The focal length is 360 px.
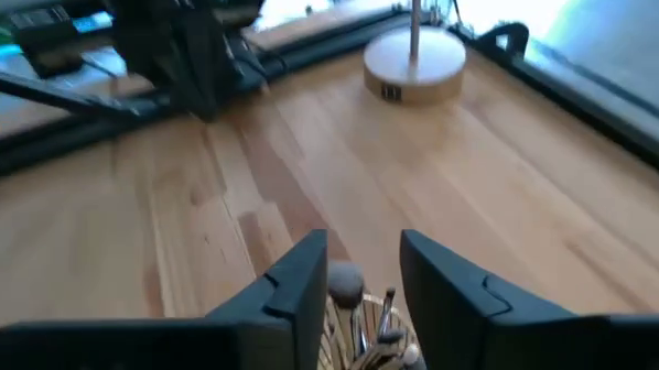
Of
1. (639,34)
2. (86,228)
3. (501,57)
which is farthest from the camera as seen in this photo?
(639,34)

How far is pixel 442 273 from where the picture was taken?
7.6 cm

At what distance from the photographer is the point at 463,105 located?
460 mm

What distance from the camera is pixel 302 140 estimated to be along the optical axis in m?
0.455

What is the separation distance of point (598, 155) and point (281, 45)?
465mm

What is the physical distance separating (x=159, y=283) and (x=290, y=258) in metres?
0.317

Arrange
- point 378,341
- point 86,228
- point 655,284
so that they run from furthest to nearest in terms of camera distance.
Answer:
1. point 86,228
2. point 655,284
3. point 378,341

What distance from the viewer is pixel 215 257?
0.360 metres

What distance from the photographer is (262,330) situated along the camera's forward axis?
0.136 ft

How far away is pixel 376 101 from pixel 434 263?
42.9cm

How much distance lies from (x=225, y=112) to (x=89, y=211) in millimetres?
209

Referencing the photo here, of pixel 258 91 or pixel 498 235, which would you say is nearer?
pixel 498 235

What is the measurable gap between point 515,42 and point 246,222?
18.03 inches

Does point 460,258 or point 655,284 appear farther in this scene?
point 655,284

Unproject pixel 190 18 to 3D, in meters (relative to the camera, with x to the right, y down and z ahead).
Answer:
(-0.106, -0.127, 0.271)

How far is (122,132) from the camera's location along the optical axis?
19.82 inches

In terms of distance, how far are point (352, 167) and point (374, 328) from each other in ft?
0.794

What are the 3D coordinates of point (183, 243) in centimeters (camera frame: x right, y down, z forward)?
(-15.1, 6.1, 37.4)

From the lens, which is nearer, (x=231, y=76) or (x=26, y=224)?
(x=26, y=224)

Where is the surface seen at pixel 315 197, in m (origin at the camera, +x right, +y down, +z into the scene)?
(-0.015, 0.014, 0.394)

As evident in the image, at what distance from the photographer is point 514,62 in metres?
0.484

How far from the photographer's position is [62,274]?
0.368 metres

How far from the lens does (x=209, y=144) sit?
47.1cm
